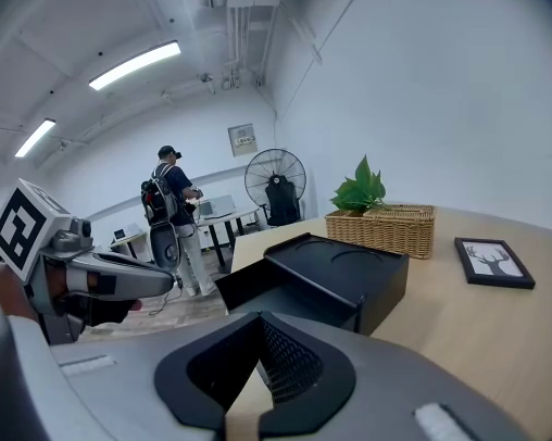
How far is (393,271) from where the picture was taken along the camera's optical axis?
0.196 meters

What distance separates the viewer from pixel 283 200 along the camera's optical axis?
2601mm

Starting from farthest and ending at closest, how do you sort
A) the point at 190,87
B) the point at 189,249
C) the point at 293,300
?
the point at 190,87
the point at 189,249
the point at 293,300

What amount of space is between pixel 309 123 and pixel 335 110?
564 millimetres

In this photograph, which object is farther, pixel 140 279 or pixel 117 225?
pixel 117 225

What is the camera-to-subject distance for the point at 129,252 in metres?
2.589

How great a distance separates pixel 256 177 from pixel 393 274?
2.762m

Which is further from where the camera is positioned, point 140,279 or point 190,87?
point 190,87

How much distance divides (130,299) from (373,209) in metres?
0.550

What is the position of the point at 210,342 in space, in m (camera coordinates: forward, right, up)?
(0.055, -0.027, -0.052)

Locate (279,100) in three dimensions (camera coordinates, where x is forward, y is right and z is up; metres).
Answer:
(2.388, 0.089, 1.972)

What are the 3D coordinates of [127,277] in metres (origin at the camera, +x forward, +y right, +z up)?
(0.107, -0.131, -0.049)

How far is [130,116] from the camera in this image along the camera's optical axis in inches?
88.76

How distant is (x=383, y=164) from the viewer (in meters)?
0.988

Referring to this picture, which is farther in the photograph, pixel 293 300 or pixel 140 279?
pixel 293 300

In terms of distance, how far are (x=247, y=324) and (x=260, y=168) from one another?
2.867 metres

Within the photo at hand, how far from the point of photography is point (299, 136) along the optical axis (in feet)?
7.073

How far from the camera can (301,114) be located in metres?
1.893

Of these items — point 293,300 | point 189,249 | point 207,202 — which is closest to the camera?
point 293,300

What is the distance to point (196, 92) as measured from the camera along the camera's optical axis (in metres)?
2.454

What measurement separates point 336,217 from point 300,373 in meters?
0.465

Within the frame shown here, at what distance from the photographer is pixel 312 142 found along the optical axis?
1.867m

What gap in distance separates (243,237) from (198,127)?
2.829 meters
